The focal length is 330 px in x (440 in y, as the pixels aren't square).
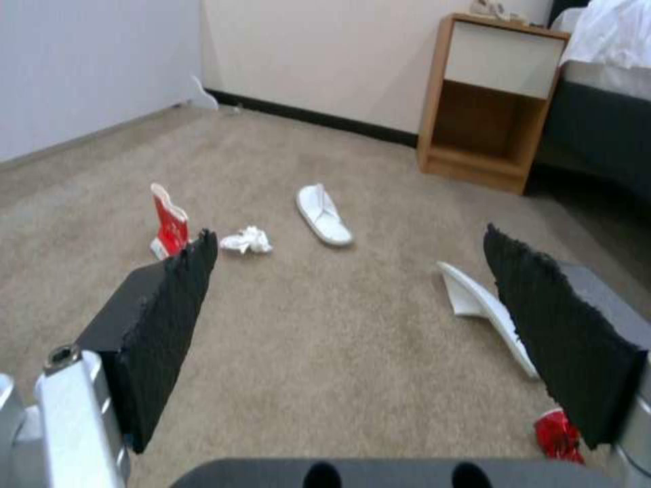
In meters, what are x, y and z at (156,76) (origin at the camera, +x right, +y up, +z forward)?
(-0.693, 0.502, 1.350)

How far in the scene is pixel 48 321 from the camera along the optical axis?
50.4 centimetres

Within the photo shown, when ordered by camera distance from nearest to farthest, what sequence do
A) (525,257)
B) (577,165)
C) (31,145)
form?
(525,257) < (31,145) < (577,165)

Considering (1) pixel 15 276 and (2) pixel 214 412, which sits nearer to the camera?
(2) pixel 214 412

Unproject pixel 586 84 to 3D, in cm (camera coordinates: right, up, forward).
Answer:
(79.3, 35.8, 102.0)

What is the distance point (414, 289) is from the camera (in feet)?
2.325

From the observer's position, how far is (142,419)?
7.6cm

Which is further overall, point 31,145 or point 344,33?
point 344,33

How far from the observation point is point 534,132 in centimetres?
122.2

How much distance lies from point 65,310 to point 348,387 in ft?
1.496

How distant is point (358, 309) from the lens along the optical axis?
2.070 feet

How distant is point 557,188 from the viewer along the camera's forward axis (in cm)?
140.1

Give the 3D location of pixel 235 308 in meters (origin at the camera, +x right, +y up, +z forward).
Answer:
(-0.161, -0.089, 0.582)

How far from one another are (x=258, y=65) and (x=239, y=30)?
5.66 inches

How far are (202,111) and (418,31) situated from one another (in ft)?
3.294

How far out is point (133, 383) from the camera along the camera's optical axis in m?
0.072

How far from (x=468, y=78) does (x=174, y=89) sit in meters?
1.219

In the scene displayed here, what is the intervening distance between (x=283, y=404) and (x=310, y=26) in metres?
1.396

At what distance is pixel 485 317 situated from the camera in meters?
0.661

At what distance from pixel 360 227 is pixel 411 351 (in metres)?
0.368

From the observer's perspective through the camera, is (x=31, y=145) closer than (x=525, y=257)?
No

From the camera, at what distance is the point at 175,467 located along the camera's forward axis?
37.2cm

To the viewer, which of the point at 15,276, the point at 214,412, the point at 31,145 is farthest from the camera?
the point at 31,145
